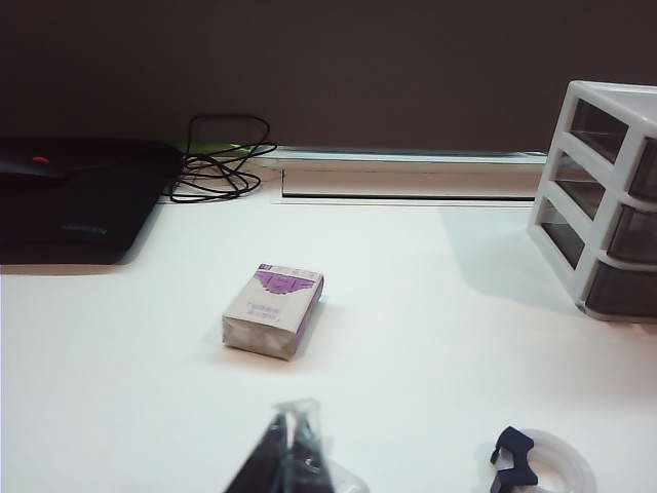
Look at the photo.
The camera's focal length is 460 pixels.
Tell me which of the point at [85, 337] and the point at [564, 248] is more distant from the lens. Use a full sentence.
In this photo, of the point at [85, 337] and the point at [564, 248], the more distant one is the point at [564, 248].

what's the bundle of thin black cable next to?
It's next to the flat black object at the left, towards the back of the white surface.

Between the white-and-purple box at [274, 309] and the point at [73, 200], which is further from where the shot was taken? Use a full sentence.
Of the point at [73, 200] and the white-and-purple box at [274, 309], the one farther from the camera is the point at [73, 200].

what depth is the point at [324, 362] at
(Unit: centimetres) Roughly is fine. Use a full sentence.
The estimated depth of the point at [324, 362] from the camera is 33 cm.

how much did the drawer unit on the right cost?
can't tell from the photo

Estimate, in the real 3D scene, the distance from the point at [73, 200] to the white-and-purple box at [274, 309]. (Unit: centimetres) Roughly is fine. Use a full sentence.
The real-world distance between the point at [73, 200] and the white-and-purple box at [274, 309] is approximately 26 cm.

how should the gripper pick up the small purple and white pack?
grip its sides gently, don't crush it

